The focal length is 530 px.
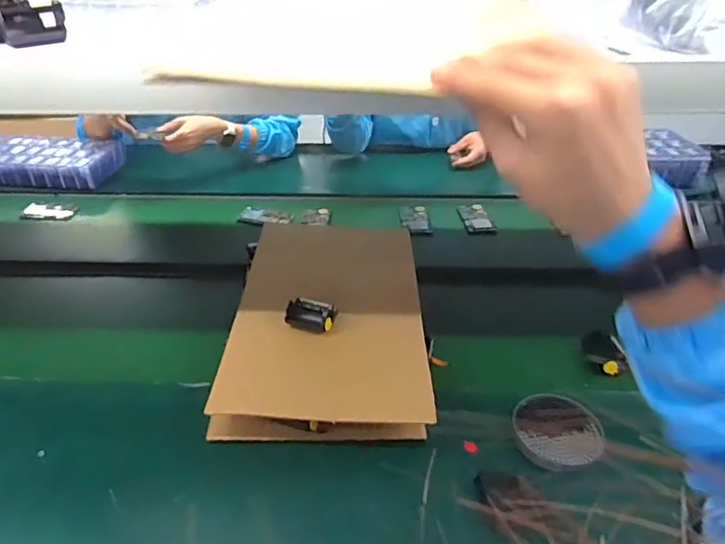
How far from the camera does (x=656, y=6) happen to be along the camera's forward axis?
0.584m

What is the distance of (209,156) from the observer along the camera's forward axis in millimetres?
1528

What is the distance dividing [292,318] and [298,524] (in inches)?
11.76

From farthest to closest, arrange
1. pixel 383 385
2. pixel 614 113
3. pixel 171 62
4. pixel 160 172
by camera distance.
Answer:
1. pixel 160 172
2. pixel 383 385
3. pixel 171 62
4. pixel 614 113

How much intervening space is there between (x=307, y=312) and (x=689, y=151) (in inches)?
42.56

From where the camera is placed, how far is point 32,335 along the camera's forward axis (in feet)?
3.444

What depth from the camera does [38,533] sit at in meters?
0.597

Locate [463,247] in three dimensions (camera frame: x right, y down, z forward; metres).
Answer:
(0.221, -0.053, 1.185)

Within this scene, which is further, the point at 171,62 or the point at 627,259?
the point at 171,62

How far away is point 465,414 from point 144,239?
0.859m

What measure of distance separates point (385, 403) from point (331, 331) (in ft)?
0.452

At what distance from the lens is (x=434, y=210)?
1255 millimetres

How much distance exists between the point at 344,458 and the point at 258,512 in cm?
13.1

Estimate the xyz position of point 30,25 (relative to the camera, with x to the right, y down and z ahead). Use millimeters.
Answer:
(-381, -282, 600)

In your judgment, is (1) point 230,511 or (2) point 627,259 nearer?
(2) point 627,259

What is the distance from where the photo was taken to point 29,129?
4.844ft

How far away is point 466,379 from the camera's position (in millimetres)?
802

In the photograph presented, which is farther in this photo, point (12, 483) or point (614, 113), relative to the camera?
point (12, 483)

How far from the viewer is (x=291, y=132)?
149.8cm

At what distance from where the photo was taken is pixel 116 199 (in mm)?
1280

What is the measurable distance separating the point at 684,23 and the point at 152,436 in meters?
0.774

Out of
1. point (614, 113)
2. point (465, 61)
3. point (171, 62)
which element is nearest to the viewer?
point (614, 113)

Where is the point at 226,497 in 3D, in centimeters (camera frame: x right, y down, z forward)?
(-17.7, 29.4, 65.8)
